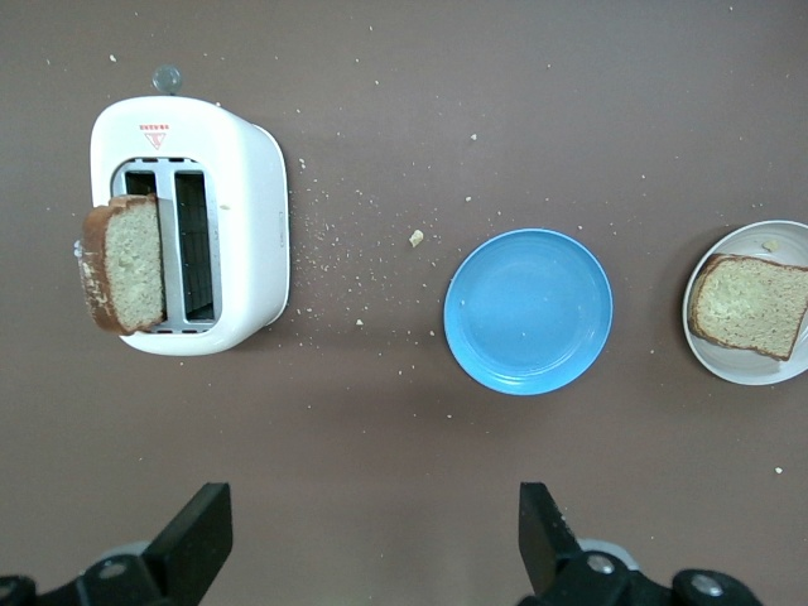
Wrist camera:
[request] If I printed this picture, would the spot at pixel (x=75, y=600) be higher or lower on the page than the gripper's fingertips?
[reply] Lower
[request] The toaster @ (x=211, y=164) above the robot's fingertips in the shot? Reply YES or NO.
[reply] YES
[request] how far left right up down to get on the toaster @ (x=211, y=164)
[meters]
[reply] Left: 0.153m; up: 0.160m
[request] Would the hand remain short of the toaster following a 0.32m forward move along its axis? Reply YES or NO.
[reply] NO
